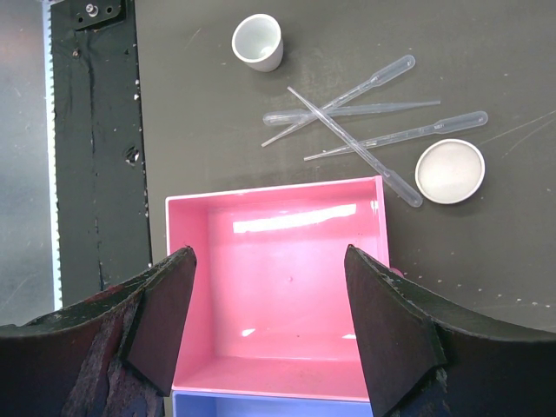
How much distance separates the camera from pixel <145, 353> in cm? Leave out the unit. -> 9.2
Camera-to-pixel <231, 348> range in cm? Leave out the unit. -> 32.0
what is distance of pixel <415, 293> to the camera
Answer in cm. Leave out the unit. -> 9.6
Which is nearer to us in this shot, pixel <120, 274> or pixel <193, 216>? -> pixel <193, 216>
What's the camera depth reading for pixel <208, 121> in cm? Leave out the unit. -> 35.0
